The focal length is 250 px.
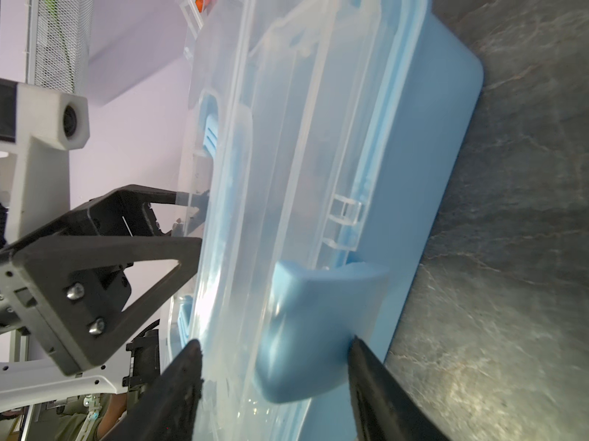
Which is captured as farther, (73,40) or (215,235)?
(73,40)

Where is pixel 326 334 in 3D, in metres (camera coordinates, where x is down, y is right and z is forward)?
(0.037, 0.011, 0.088)

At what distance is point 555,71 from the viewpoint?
0.376ft

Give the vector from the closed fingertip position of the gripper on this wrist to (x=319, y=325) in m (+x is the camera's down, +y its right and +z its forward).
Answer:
(-0.016, 0.017, -0.010)

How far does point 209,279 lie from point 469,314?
0.13 m

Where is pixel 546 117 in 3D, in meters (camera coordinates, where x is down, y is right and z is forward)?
(-0.042, 0.108, 0.116)

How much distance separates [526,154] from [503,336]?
77mm

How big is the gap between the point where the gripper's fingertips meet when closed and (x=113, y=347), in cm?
8.8

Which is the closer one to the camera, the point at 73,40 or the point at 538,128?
the point at 538,128

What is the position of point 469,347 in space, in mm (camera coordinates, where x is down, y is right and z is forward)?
(59, 87, 134)

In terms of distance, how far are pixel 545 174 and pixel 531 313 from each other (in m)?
0.06

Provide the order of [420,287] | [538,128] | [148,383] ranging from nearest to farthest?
[538,128]
[420,287]
[148,383]

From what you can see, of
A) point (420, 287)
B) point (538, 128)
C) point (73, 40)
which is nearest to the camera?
point (538, 128)

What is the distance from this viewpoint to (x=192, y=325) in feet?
0.39

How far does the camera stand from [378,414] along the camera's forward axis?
7.7 cm

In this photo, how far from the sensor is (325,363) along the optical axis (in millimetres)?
91

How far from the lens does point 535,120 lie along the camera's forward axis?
11.9 centimetres

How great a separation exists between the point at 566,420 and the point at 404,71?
0.455 ft

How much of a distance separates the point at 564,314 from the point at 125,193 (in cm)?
25.8

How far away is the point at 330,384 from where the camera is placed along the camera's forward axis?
95mm

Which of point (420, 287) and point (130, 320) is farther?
point (420, 287)

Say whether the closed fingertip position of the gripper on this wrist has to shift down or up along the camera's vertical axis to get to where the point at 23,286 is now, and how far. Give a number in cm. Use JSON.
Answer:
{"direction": "up", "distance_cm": 2.3}

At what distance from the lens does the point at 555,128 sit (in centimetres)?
11.4

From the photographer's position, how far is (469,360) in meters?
0.13

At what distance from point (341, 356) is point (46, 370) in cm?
47.1

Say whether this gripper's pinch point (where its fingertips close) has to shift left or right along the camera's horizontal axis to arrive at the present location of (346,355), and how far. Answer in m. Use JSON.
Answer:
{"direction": "right", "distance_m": 0.027}

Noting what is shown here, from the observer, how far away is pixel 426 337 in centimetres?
15.2
